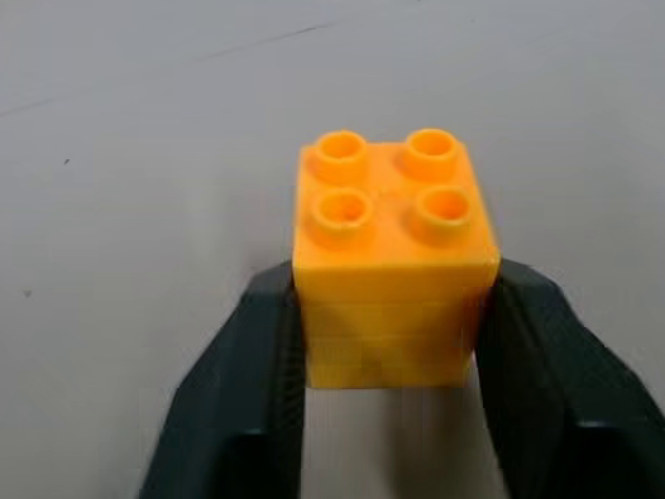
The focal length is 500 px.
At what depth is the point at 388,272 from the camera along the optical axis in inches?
3.00

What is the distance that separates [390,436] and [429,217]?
4.3cm

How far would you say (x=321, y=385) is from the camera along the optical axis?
0.319ft

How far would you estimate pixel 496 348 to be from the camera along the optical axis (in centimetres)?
7.9

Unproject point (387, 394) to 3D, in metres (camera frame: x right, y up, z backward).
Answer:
(0.011, -0.028, -0.095)

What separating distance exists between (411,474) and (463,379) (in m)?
0.019

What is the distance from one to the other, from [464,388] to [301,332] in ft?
0.115

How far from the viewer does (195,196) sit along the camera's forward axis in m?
0.144

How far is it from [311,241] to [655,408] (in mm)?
51

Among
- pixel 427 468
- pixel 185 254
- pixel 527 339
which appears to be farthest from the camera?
pixel 185 254

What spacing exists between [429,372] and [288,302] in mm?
36

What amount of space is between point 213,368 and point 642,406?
5.4cm

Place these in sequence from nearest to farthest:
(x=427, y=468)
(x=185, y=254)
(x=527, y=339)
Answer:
1. (x=527, y=339)
2. (x=427, y=468)
3. (x=185, y=254)

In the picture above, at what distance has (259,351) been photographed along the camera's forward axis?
0.218ft

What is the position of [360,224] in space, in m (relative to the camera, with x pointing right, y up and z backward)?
(0.004, 0.004, -0.075)

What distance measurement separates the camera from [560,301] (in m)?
0.071

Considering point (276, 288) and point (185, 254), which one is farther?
point (185, 254)

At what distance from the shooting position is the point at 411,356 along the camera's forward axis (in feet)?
0.309

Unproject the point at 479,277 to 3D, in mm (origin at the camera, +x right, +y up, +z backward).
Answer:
(23, -4, -77)

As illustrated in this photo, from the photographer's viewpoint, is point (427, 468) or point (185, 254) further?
point (185, 254)

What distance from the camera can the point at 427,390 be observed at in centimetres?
9.6

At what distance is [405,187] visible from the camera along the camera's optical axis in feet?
0.281

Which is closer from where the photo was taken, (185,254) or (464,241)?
(464,241)
